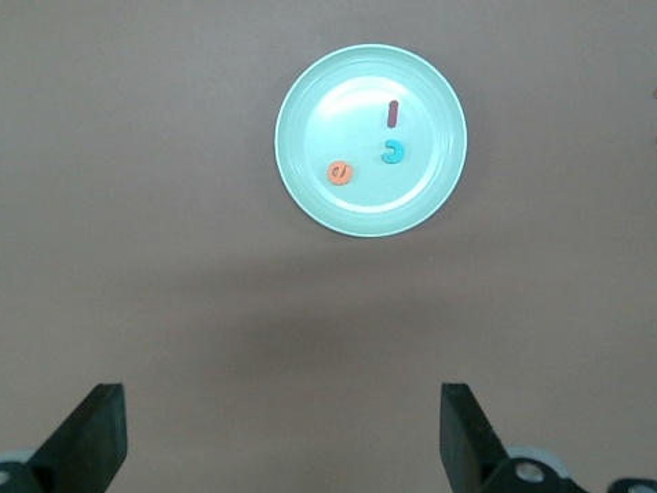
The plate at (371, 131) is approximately 20 centimeters in width.
